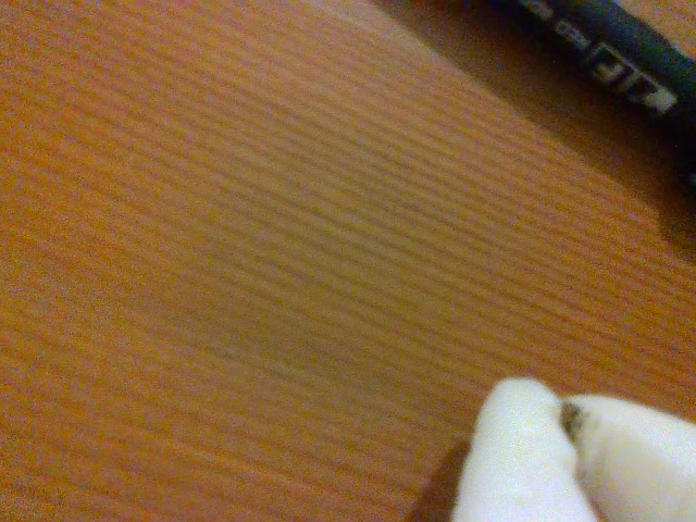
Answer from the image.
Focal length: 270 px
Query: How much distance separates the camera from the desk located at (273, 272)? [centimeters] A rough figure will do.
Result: 7
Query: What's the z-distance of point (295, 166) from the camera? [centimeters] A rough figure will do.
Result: 8
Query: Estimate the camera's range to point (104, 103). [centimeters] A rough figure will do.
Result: 8
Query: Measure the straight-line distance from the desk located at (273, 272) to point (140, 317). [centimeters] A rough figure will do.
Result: 4
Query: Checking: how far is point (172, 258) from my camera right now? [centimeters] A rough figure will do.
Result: 7
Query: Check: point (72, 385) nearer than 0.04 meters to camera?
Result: No.
